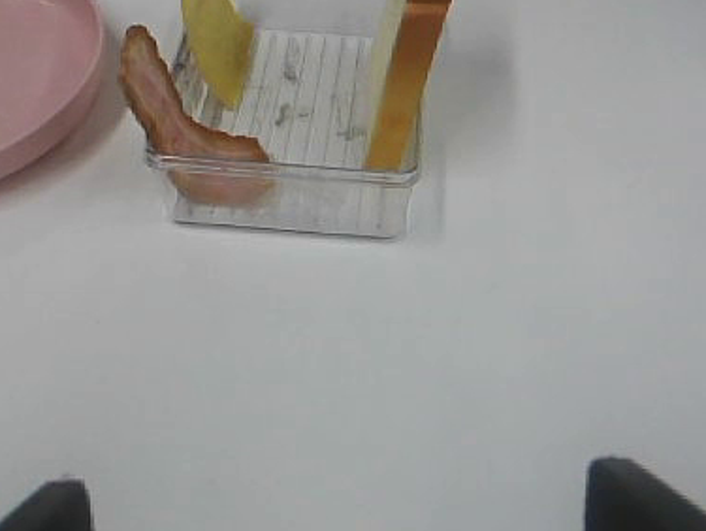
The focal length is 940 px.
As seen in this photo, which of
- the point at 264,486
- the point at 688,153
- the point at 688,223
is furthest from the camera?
the point at 688,153

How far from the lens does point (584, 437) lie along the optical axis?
400 millimetres

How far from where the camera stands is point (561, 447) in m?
0.40

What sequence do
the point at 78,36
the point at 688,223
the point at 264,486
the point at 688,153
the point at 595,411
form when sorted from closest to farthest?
1. the point at 264,486
2. the point at 595,411
3. the point at 688,223
4. the point at 688,153
5. the point at 78,36

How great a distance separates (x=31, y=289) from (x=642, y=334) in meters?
0.29

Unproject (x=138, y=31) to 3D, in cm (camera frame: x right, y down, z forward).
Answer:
(-10.1, -11.1, 44.6)

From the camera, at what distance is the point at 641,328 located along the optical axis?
0.44 metres

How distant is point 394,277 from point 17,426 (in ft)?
0.60

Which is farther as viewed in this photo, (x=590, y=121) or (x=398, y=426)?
(x=590, y=121)

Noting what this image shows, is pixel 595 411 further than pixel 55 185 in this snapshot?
No

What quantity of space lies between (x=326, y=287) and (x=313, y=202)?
1.65 inches

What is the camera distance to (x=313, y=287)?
17.79 inches

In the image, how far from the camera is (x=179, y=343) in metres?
0.43

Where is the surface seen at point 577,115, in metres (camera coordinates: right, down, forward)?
(0.126, -0.084, 0.538)

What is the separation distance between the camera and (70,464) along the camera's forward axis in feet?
1.26

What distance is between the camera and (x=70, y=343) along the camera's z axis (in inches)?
16.76

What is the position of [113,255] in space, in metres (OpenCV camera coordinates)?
(-0.118, -0.005, 0.462)

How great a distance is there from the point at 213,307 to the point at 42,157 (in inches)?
5.67

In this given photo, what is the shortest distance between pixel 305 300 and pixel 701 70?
11.35 inches

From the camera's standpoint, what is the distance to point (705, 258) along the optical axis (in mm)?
469

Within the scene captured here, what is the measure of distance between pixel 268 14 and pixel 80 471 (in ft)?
1.05

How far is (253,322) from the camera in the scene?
0.44 metres

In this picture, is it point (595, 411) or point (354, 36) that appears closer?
point (595, 411)
